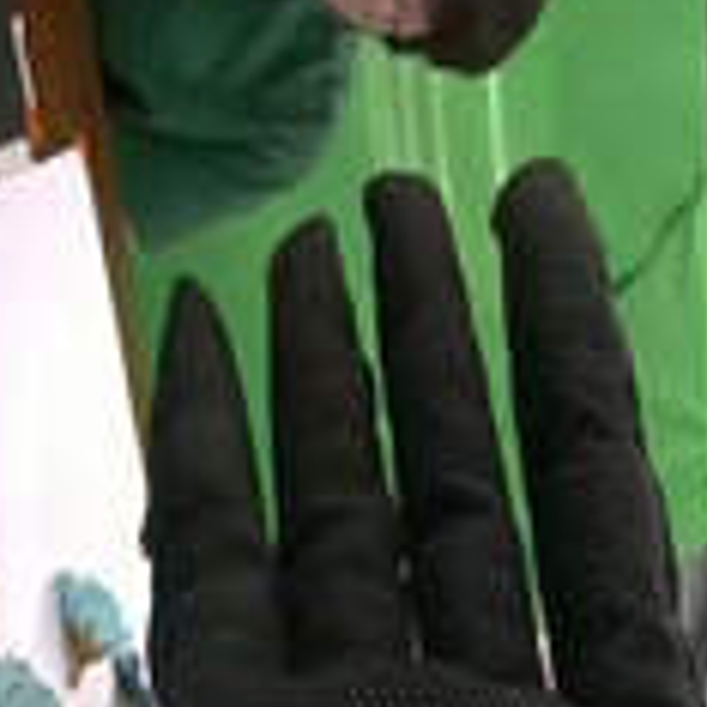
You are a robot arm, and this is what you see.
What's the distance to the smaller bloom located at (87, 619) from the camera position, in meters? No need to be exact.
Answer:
Roughly 0.31 m from the viewpoint.
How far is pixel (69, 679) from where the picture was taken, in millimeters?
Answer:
Approximately 320 mm.
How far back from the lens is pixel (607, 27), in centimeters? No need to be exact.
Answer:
Somewhere near 150 cm.
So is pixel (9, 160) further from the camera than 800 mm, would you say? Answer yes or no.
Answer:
no
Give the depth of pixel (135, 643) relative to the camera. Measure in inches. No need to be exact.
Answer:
Roughly 16 in.
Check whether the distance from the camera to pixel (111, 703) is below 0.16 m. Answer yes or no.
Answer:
no
